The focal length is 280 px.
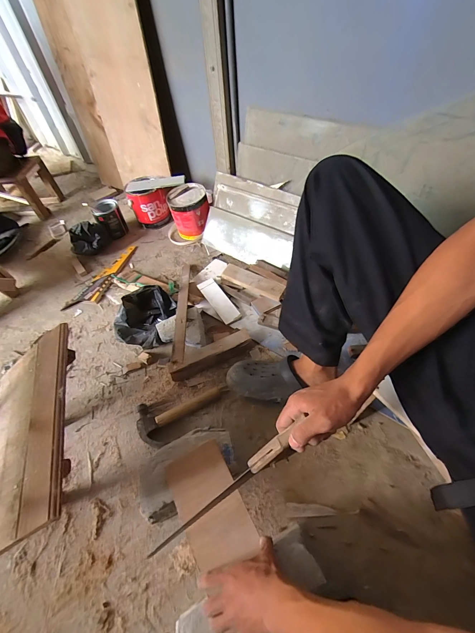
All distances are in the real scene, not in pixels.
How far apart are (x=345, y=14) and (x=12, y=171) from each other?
4.368ft

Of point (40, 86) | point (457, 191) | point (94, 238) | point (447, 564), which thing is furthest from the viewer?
point (40, 86)

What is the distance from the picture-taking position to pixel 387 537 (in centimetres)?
53.1

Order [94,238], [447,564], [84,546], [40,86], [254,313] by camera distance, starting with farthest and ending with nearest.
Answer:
[40,86], [94,238], [254,313], [84,546], [447,564]

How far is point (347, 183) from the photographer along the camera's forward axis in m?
0.430

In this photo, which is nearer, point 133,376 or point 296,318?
point 296,318

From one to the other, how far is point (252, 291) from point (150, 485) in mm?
603

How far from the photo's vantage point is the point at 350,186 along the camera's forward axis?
0.429 metres

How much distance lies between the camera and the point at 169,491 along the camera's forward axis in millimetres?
542

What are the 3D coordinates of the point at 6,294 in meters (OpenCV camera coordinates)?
(-0.814, -0.078, 0.974)

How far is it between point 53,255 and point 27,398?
0.778 metres

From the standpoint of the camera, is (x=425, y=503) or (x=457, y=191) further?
(x=457, y=191)

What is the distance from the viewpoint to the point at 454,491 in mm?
307

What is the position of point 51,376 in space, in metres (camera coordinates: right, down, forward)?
(-0.345, 0.110, 0.511)

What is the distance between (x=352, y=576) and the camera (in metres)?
0.504

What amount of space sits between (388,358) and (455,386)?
8.3 cm

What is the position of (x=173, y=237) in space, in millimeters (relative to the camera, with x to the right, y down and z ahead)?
(-269, -331, 1157)

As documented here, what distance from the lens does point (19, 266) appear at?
1074 millimetres

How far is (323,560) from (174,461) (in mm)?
335

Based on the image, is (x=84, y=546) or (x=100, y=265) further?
(x=100, y=265)

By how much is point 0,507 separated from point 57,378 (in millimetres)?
203

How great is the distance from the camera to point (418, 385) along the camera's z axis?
0.383 metres

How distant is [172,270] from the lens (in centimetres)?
102.8
